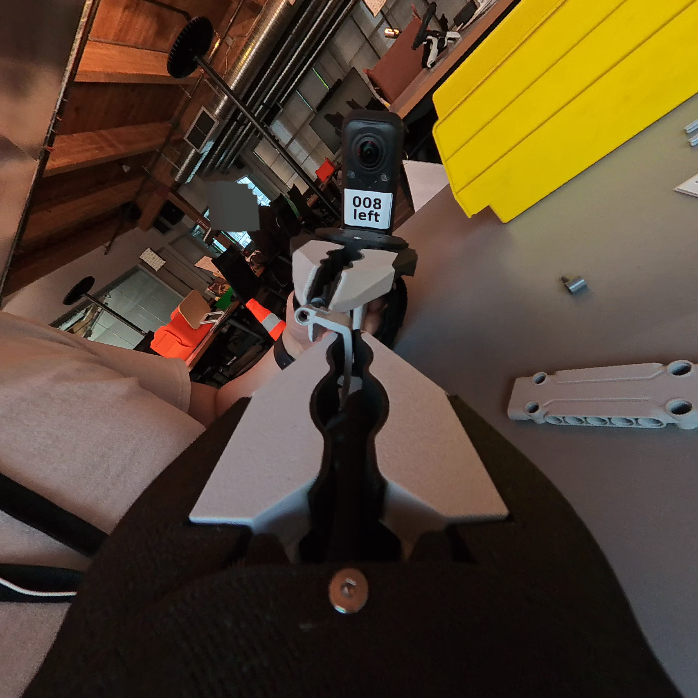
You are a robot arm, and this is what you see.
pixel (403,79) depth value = 229.3 centimetres
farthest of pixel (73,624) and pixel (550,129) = pixel (550,129)
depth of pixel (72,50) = 232.9 centimetres
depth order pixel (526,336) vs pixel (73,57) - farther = pixel (73,57)
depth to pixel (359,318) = 20.0 centimetres
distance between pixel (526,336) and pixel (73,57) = 362.9 centimetres
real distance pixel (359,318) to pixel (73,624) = 16.9 centimetres
